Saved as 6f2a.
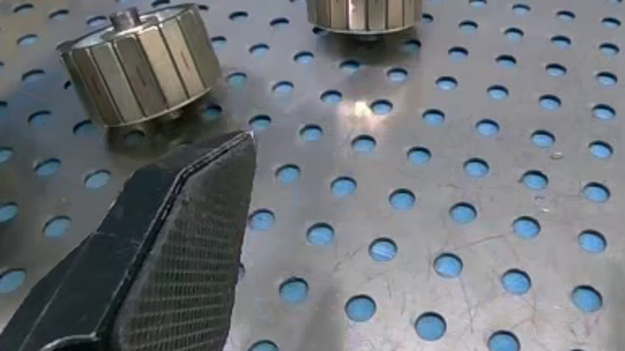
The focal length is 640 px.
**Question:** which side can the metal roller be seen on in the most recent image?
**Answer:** Left

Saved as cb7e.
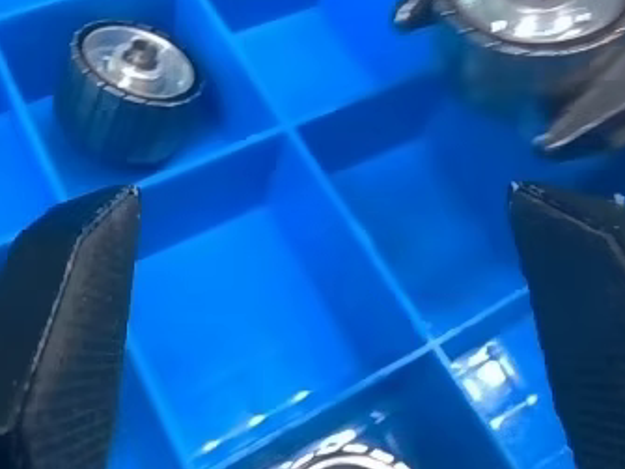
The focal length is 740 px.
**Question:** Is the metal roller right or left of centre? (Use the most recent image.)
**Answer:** Left

